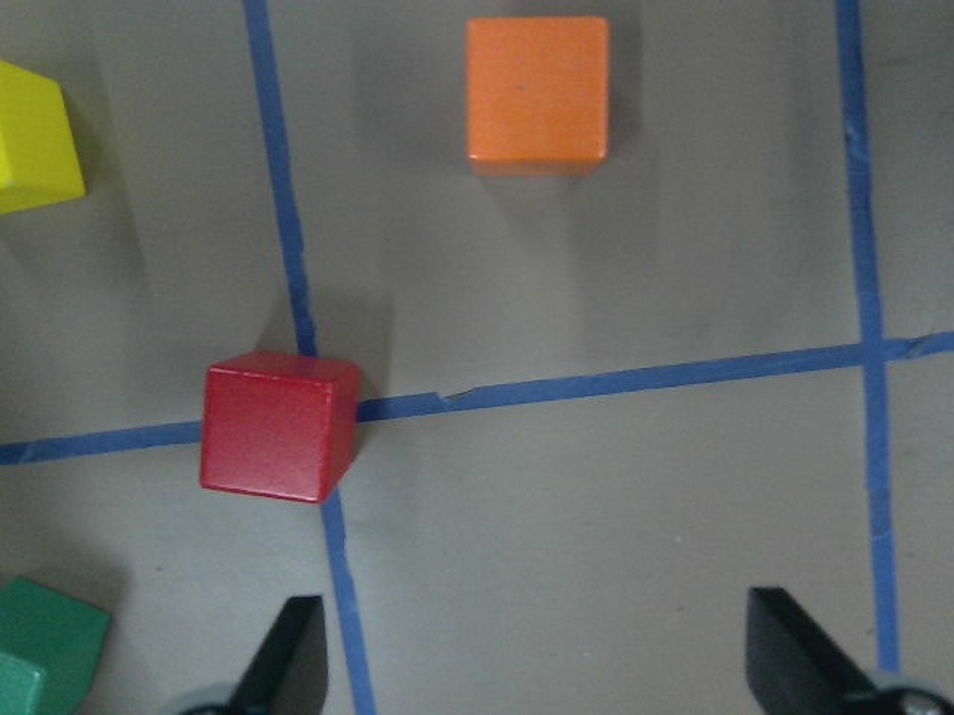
Q: From the camera's perspective, if the gripper moves sideways to knock the yellow cube at [40, 175] aside, is the gripper side farthest from the yellow cube at [40, 175] its right or left?
A: Right
Q: Scanning the photo from its right edge to its left, does the centre come after or before the yellow cube at [40, 175]?
A: Before
Q: From the wrist camera's view, which side of the green cube at [51, 632] faces toward the gripper: left or right?
A: Right
Q: Would the test x < width / 2 evaluate to true for the green cube at [51, 632]?
A: Yes
